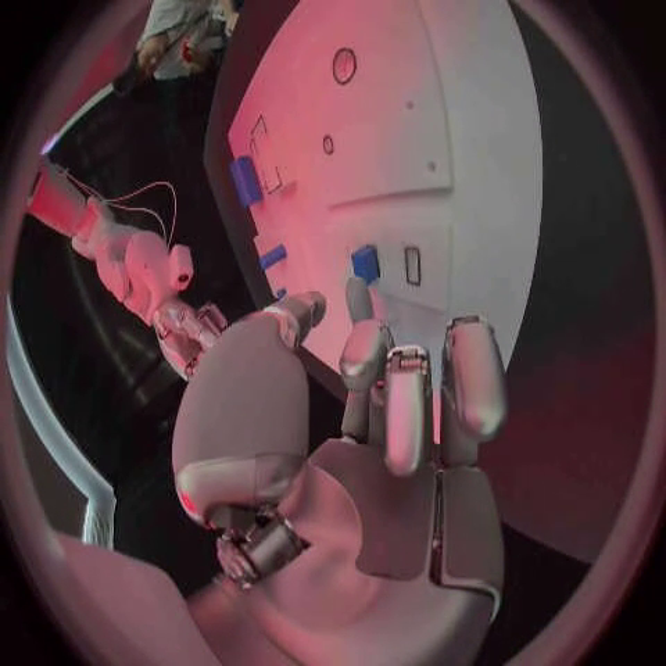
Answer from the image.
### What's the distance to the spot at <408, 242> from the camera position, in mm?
119 millimetres

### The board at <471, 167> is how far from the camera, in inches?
2.8 inches

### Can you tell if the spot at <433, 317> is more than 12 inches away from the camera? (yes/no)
No

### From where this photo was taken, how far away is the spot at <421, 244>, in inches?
4.5 inches

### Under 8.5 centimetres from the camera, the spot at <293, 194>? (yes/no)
No

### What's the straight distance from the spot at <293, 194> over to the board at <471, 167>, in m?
0.171 metres

